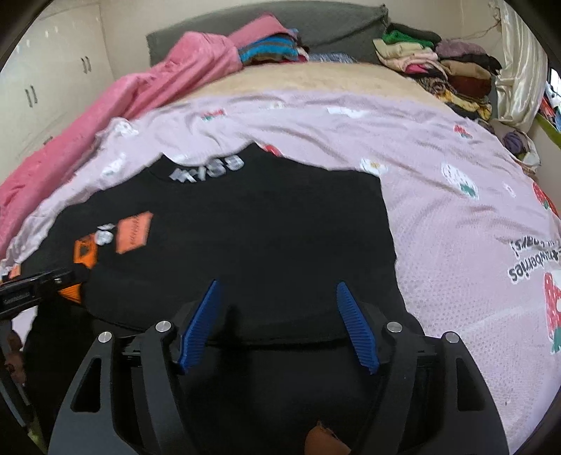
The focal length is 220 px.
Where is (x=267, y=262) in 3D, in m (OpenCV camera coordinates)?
(-0.008, 0.024, 0.159)

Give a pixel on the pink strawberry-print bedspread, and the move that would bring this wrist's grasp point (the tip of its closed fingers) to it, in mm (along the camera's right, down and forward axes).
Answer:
(456, 217), offset (198, -51, 51)

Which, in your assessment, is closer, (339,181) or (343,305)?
(343,305)

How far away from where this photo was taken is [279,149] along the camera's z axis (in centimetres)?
28.1

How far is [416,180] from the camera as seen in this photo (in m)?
0.22

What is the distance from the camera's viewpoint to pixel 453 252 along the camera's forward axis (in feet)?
0.51

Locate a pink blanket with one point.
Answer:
(105,115)

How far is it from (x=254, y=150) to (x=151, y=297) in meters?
0.20

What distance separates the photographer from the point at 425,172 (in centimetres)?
23.5

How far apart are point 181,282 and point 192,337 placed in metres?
0.09

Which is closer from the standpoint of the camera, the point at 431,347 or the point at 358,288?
the point at 431,347

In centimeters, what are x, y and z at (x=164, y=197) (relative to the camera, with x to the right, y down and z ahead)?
(-13.0, -3.7, 21.9)

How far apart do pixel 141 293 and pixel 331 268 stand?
0.15 m

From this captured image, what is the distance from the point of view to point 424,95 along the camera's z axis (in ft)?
1.95

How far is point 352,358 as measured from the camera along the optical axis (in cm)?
11.0

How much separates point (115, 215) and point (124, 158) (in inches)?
7.34

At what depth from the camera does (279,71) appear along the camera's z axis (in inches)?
35.20

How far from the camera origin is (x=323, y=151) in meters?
0.27

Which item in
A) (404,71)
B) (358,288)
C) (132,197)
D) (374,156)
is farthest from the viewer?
(404,71)
